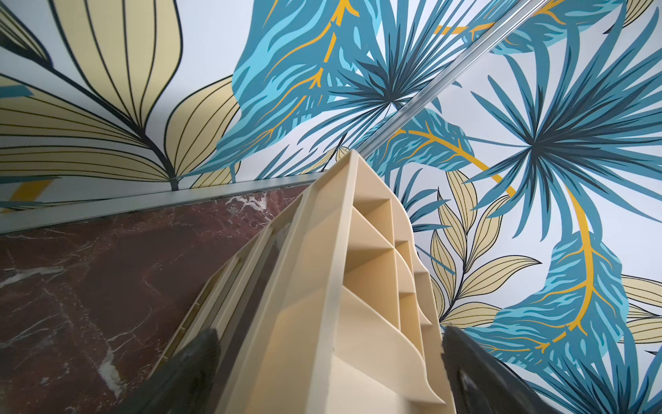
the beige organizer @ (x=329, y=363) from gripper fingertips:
1.8 centimetres
